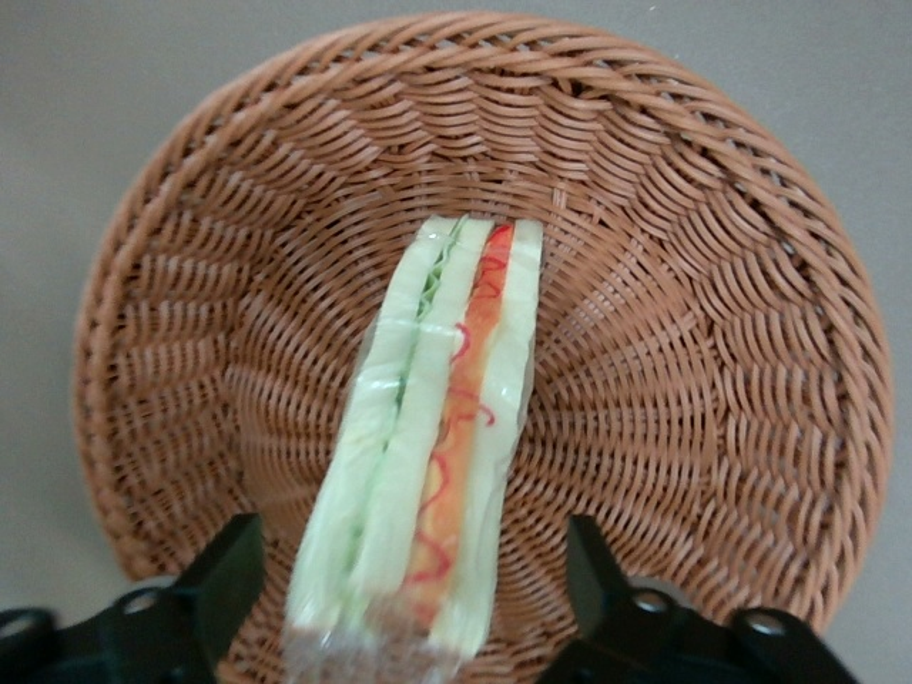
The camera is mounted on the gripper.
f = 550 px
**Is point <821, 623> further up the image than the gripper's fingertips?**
no

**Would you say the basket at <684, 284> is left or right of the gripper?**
right

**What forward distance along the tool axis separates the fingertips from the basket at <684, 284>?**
6.4 cm

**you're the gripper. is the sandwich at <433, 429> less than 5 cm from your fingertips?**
yes

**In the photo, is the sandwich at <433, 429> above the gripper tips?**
yes

